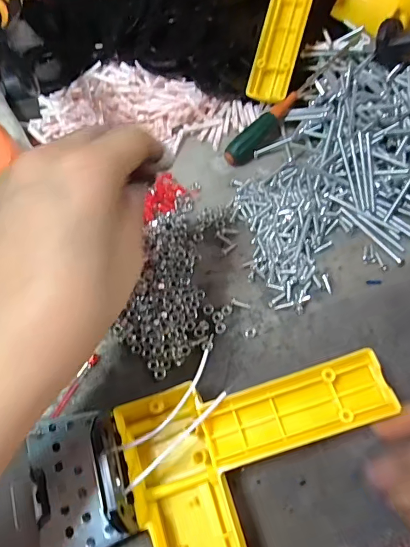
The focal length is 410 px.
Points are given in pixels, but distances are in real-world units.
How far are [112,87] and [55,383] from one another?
0.882 ft

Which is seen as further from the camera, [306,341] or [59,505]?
[306,341]

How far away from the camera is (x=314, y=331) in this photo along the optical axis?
0.280 metres

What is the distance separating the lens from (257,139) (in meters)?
0.321

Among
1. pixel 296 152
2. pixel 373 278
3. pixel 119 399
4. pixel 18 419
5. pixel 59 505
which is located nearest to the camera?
pixel 18 419

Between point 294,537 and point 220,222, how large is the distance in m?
0.197

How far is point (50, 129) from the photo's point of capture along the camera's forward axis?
0.331 m

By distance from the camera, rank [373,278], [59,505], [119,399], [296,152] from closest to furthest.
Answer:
[59,505] → [119,399] → [373,278] → [296,152]

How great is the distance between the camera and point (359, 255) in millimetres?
297

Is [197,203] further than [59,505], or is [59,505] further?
[197,203]

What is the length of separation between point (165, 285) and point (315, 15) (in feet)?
0.905

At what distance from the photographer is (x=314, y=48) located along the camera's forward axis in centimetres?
34.5

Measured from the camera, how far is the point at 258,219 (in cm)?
30.5

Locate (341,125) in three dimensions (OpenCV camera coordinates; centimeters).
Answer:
(10.3, -11.2, 31.2)

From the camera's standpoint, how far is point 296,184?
1.043 ft

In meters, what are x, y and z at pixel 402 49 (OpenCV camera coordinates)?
(0.151, -0.172, 0.315)

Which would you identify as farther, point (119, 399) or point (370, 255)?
point (370, 255)

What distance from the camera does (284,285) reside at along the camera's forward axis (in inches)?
11.28

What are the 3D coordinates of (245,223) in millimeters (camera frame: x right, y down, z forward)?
(30, -37, 307)

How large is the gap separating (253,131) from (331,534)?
267mm

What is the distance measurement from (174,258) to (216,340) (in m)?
0.063

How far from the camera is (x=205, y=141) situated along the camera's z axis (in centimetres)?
33.9

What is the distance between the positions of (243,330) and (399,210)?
5.81 inches
